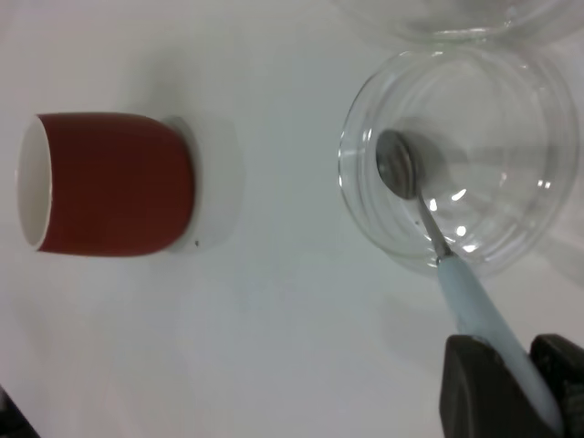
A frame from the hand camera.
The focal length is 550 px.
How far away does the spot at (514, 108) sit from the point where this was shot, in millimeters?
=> 185 mm
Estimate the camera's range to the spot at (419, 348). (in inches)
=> 8.6 in
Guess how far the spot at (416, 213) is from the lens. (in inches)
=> 8.5 in
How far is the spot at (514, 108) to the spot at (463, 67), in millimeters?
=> 25 mm
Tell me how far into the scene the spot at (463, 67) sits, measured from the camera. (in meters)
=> 0.199 m
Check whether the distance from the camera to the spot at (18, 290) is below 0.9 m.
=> Yes
